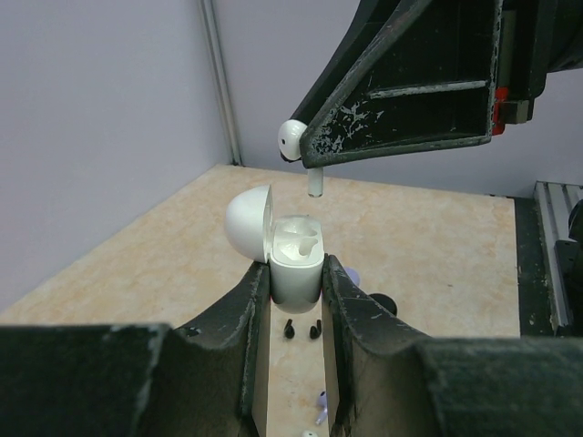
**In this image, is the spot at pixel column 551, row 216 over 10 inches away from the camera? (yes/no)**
yes

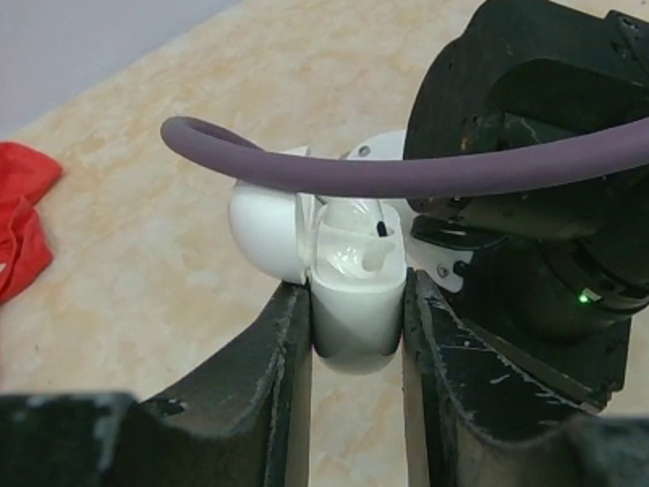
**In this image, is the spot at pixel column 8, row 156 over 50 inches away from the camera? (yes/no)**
no

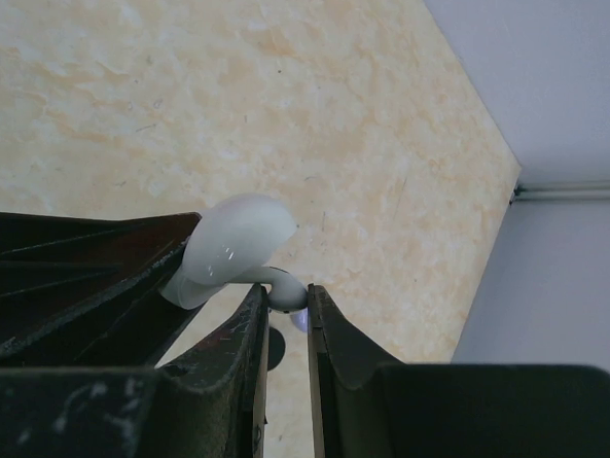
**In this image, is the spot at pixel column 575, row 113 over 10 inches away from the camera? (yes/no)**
yes

